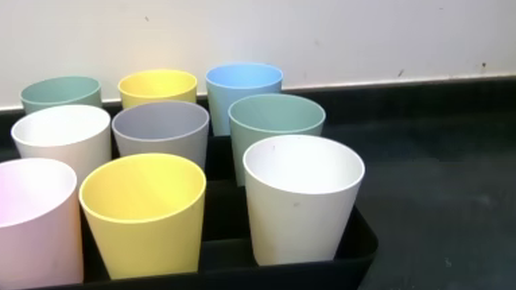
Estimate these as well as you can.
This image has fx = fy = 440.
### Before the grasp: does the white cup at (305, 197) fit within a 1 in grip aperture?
nope

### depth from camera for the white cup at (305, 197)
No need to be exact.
roughly 25 cm

